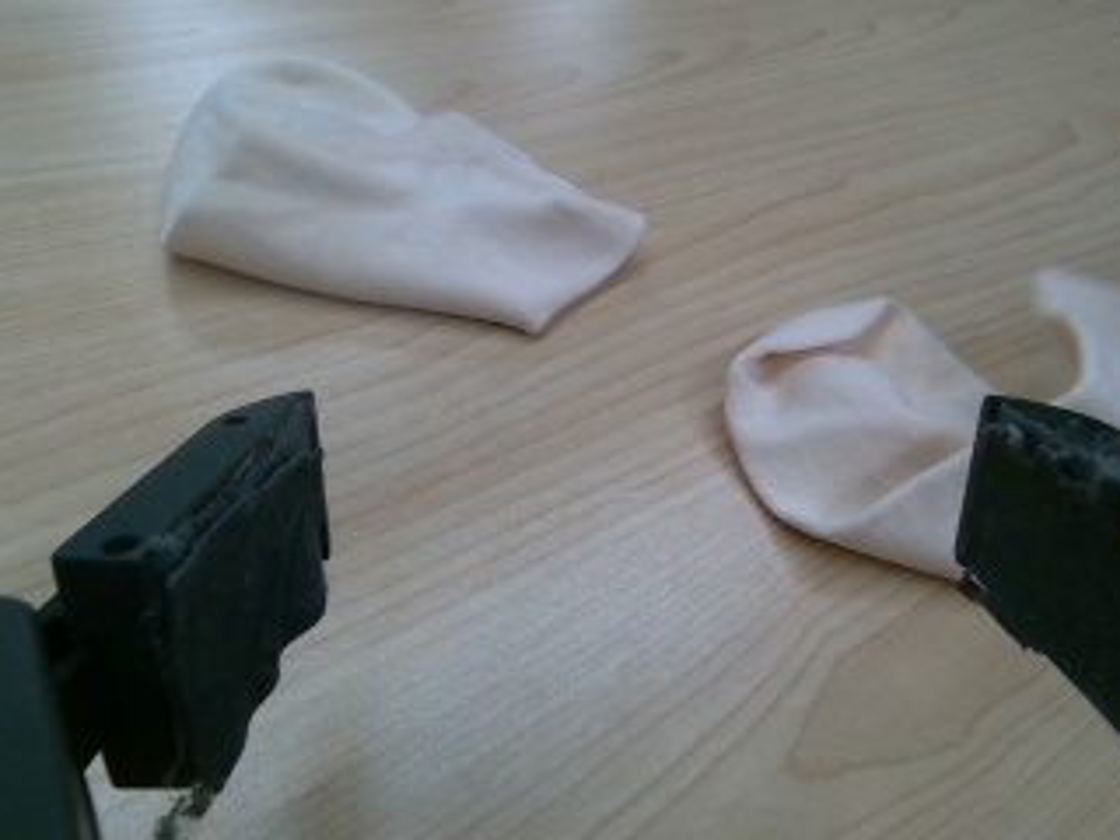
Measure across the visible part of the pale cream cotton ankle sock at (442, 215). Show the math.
Real span ≈ 12.1 cm
Opposite edges: (182, 137), (617, 268)
Span in the image = sqrt((617 - 182)^2 + (268 - 137)^2) = 454 px
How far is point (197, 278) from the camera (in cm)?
18.0
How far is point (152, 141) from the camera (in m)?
0.212
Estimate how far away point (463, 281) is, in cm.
18.0
